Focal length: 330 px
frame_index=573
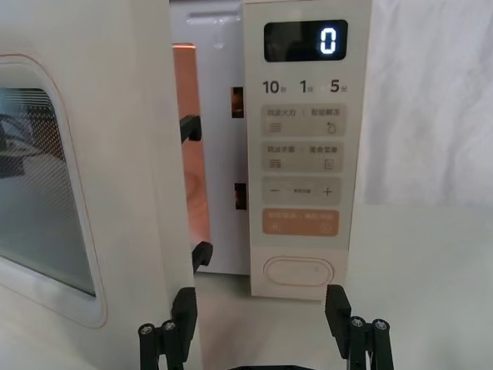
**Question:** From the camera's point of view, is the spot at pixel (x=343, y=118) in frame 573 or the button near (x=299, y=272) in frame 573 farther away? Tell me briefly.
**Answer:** That's the button near (x=299, y=272) in frame 573.

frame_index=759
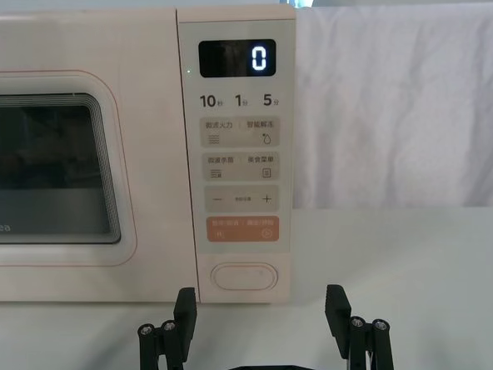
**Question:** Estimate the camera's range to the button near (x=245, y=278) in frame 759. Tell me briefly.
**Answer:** The button near (x=245, y=278) in frame 759 sits about 0.28 metres away.

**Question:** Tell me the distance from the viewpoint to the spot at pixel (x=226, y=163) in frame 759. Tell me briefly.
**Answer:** It's 0.25 metres away.

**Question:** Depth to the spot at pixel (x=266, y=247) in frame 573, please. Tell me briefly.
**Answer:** 0.27 metres.

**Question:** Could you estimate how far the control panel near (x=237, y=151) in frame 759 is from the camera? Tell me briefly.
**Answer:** It's roughly 0.24 metres from the lens.

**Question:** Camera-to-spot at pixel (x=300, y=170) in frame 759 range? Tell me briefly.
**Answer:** I'd say 0.61 metres.

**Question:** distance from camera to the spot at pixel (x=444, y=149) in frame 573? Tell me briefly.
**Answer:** About 0.55 metres.

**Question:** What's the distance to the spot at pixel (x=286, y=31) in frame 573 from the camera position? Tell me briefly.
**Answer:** 0.21 metres from the camera.

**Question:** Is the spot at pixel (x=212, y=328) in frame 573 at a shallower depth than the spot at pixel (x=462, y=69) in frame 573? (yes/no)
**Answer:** Yes.

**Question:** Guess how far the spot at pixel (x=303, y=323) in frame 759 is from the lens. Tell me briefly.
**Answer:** I'd say 0.29 metres.

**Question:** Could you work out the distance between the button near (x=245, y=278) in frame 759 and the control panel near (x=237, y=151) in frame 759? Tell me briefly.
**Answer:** Just about 0.11 metres.

